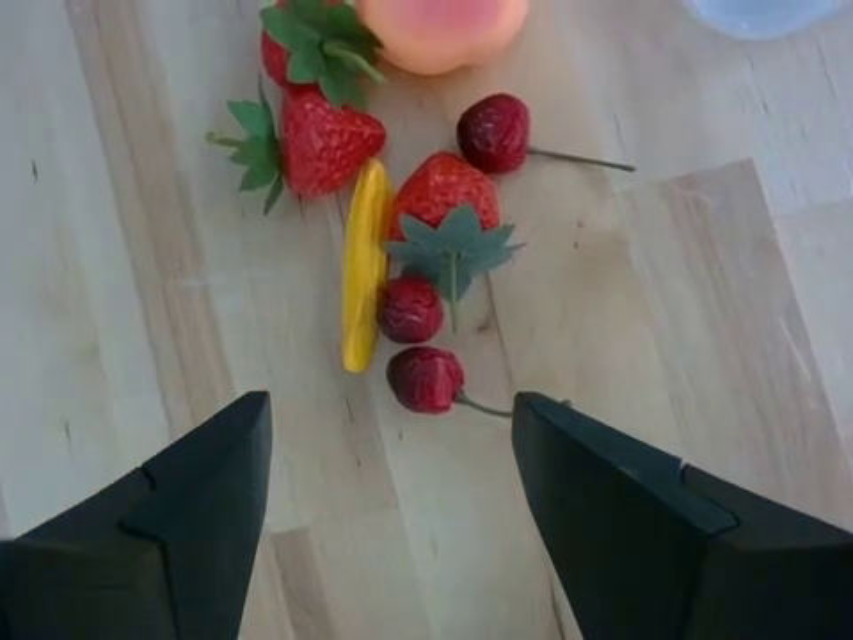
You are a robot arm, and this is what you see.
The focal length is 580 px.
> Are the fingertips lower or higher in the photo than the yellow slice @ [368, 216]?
lower
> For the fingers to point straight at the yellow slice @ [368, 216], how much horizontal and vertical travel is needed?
left: 0.006 m; up: 0.022 m
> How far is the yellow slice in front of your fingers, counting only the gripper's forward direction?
0.083 m
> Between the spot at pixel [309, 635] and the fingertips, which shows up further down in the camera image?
the spot at pixel [309, 635]
